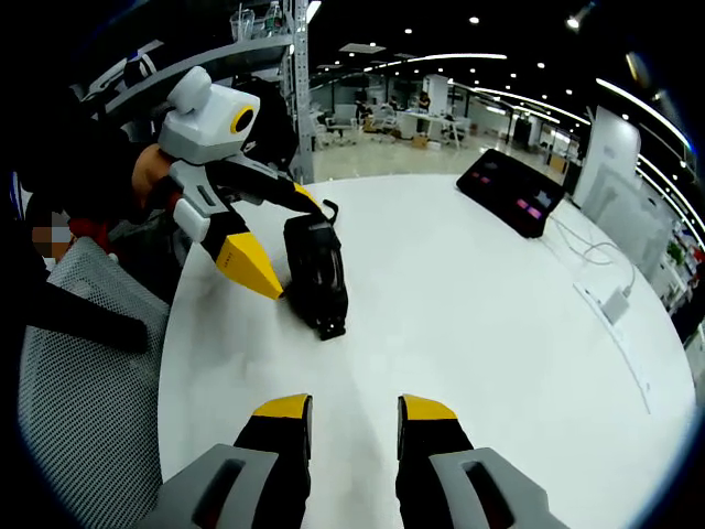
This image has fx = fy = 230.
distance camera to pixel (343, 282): 206 mm.
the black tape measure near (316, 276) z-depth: 198 mm.
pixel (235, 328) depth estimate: 219 mm.
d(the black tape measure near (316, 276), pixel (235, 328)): 110 mm.
